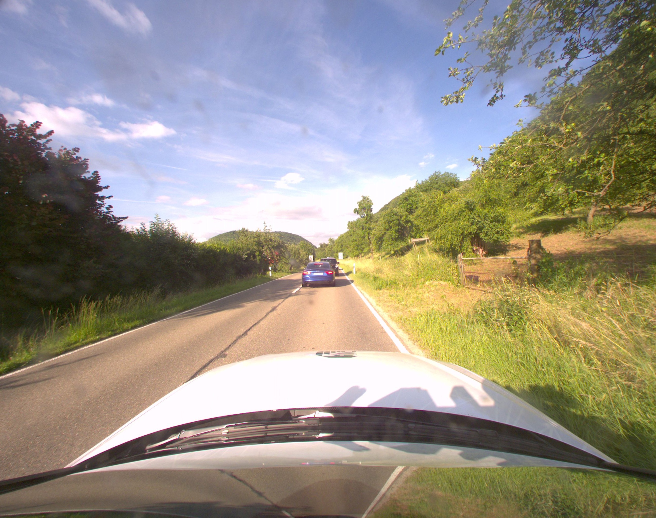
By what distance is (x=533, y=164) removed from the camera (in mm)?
2646

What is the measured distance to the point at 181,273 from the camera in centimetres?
1532

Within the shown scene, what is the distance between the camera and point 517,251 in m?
16.4

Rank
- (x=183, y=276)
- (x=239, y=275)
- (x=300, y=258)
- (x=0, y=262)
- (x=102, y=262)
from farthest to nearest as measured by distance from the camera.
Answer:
(x=300, y=258) → (x=239, y=275) → (x=183, y=276) → (x=102, y=262) → (x=0, y=262)

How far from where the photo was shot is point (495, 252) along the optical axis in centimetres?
1770

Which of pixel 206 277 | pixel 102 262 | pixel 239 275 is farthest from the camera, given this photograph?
pixel 239 275

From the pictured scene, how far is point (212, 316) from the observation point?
22.7 ft

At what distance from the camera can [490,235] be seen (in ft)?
50.9

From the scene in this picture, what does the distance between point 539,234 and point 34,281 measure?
26565 mm

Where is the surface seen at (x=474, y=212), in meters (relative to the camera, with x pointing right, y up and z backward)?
(8.68, 2.71, -15.04)

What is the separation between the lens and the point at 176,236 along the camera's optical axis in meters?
15.0

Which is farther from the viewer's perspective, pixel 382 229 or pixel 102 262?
pixel 382 229

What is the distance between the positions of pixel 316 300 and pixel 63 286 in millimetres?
7805

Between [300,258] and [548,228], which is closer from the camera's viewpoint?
[548,228]

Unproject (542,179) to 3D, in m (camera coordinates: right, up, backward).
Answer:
(2.48, 0.91, -2.91)

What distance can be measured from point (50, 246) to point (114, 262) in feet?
6.78

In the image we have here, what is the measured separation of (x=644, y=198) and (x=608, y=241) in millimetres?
12889

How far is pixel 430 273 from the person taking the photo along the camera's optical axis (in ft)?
37.1

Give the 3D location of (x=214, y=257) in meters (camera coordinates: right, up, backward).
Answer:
(-9.54, 0.03, -19.85)

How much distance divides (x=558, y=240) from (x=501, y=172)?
17.4 meters

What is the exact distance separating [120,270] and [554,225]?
28667 millimetres

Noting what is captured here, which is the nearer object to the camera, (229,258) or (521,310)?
(521,310)

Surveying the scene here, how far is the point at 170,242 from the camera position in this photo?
44.9ft
